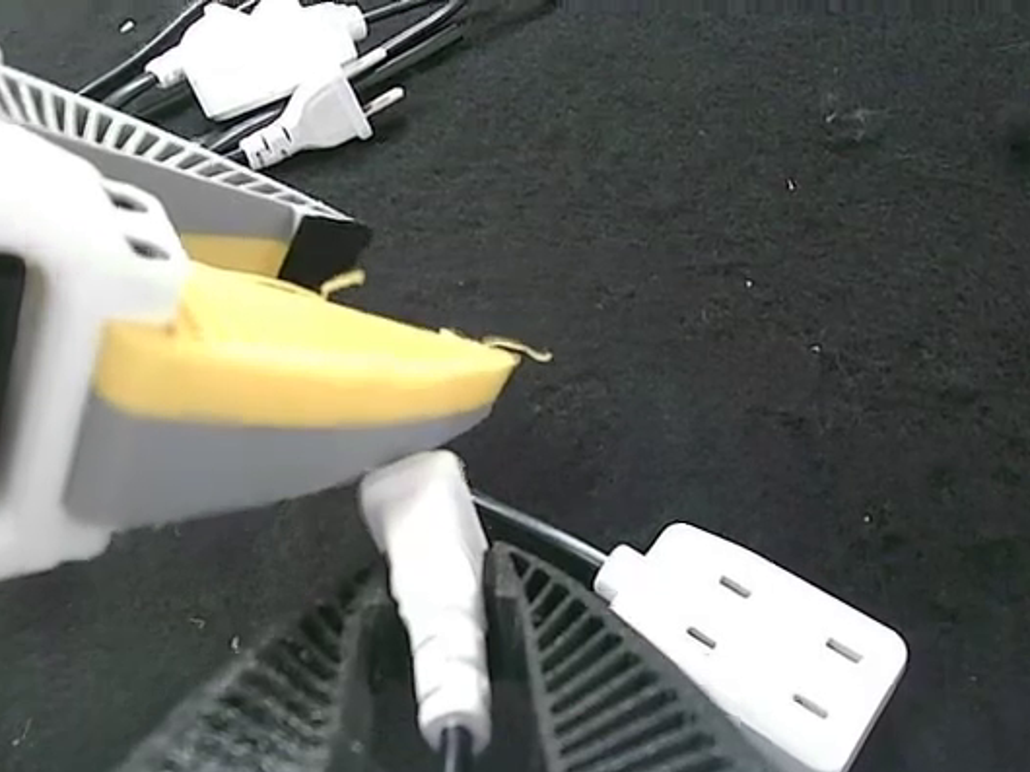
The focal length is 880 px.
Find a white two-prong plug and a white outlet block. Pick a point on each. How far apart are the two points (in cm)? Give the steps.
White two-prong plug: pixel (428, 555), depth ≈ 11.9 cm
White outlet block: pixel (756, 652), depth ≈ 16.0 cm
Offset across the image ≈ 6.0 cm
Depth offset = 16.0 − 11.9 = 4.1 cm
Straight-line distance = √(offset across the image² + depth offset²) = √(6.0² + 4.1²) = 7.3 cm
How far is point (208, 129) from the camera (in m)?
0.273
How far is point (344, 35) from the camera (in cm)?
27.1
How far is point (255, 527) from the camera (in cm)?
20.3
